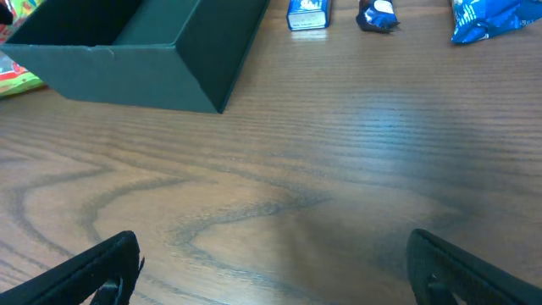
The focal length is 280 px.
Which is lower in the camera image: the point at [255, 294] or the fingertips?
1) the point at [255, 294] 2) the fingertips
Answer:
1
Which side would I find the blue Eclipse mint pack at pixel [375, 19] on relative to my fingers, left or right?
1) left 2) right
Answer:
2
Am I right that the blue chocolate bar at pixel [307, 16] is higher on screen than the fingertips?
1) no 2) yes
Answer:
2
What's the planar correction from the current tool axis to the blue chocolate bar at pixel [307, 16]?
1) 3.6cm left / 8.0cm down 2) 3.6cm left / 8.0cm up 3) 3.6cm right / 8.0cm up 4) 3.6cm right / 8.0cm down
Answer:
3
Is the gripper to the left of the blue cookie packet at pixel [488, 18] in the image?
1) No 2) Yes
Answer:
2
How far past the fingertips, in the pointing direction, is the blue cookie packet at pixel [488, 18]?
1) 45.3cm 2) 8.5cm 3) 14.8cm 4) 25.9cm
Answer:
3
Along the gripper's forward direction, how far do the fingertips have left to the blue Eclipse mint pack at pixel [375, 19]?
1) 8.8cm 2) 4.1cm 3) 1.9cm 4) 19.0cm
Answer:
4
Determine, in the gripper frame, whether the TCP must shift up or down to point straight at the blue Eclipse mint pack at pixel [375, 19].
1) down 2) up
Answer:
2
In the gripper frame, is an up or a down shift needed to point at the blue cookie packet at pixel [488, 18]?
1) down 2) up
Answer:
2
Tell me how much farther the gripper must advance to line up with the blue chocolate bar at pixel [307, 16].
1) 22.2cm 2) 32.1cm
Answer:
1
